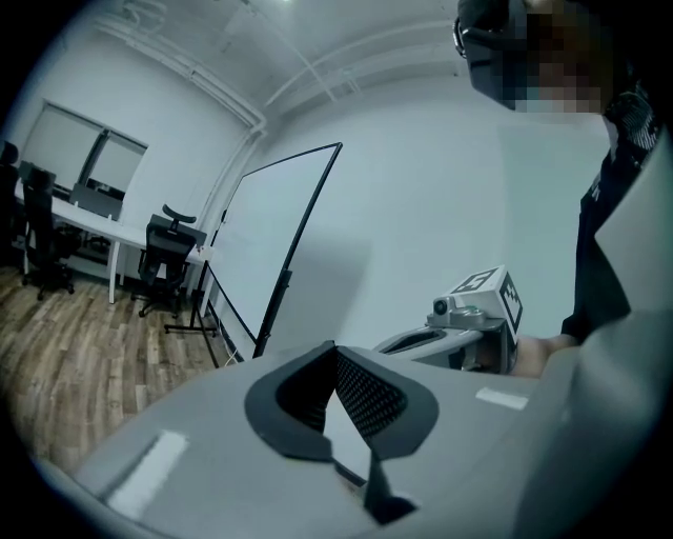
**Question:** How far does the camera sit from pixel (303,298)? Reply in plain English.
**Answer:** From where the picture was taken, pixel (303,298) is about 107.0 centimeters away.

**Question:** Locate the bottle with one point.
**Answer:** I can't find the bottle in this picture.

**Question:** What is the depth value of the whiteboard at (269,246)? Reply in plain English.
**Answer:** The whiteboard at (269,246) sits 65.5 centimeters from the camera.

